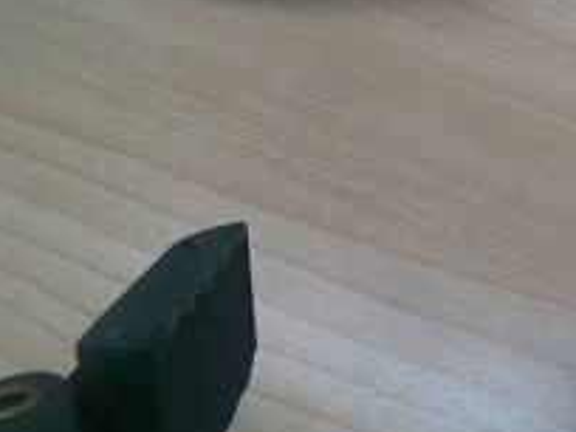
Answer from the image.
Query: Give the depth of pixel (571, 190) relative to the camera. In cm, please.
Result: Approx. 13.6 cm.
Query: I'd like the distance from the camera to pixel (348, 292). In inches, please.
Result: Approx. 5.3 in.
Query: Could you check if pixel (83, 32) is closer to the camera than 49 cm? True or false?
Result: True.
